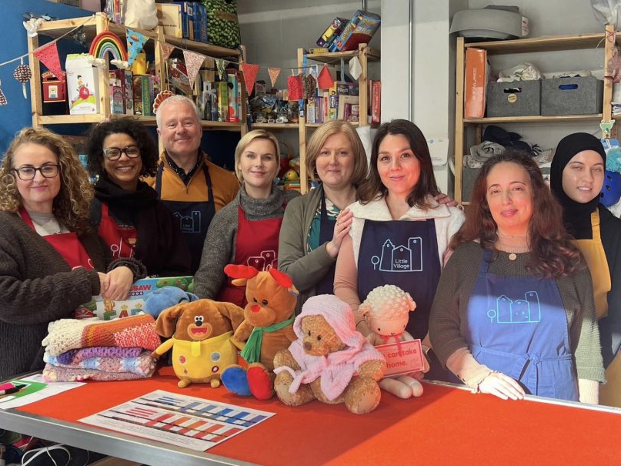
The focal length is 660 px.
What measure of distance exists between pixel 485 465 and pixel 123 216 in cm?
170

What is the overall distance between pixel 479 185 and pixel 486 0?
331 centimetres

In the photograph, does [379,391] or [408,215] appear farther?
[408,215]

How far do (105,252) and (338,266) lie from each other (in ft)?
2.80

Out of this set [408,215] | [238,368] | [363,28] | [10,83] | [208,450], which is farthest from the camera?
[363,28]

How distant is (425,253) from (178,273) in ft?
3.34

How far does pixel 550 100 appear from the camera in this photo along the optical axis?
4.35 m

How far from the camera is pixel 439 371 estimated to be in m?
2.11

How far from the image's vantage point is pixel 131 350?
1920 mm

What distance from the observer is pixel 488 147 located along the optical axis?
454cm

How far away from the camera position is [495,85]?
450 centimetres

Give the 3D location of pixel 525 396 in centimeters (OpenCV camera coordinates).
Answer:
(56, 43, 173)

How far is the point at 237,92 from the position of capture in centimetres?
507

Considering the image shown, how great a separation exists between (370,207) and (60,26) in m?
2.42

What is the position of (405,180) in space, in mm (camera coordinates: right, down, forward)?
(314, -174, 2188)

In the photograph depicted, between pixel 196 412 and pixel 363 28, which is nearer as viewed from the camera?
pixel 196 412

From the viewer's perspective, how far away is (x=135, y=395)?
1.79 metres

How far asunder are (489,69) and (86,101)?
2.71 m

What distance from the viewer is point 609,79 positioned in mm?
4181

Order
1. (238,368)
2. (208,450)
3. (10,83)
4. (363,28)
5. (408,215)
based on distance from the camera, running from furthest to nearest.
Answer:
1. (363,28)
2. (10,83)
3. (408,215)
4. (238,368)
5. (208,450)

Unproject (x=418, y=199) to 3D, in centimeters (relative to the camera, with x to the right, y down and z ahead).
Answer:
(36, -11, 222)

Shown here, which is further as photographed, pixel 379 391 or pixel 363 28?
pixel 363 28

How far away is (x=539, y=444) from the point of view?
1.45 m
